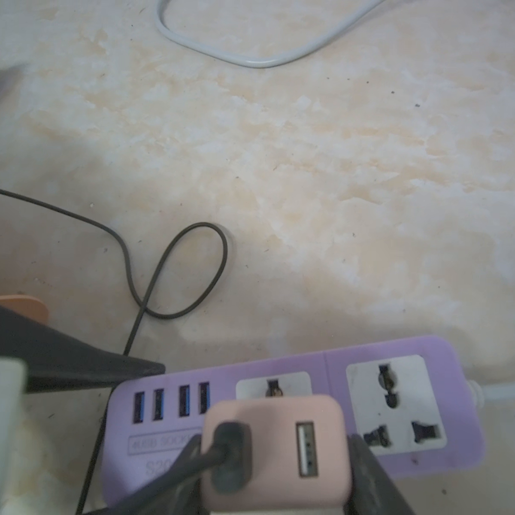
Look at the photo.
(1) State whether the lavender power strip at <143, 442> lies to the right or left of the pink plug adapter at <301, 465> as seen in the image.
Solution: Left.
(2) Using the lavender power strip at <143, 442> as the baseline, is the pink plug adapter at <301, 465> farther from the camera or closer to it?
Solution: Closer.
